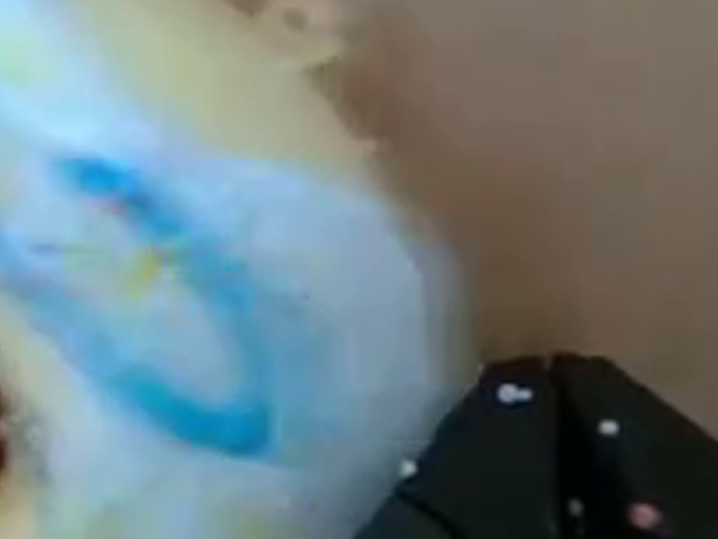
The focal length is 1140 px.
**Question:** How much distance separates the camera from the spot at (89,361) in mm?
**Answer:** I'd estimate 97 millimetres.

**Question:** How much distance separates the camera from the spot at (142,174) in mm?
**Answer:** I'd estimate 93 millimetres.

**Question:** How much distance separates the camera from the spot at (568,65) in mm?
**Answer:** I'd estimate 102 millimetres.

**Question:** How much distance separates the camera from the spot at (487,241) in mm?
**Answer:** I'd estimate 108 millimetres.

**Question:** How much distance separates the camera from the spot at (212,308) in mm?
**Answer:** I'd estimate 95 millimetres.

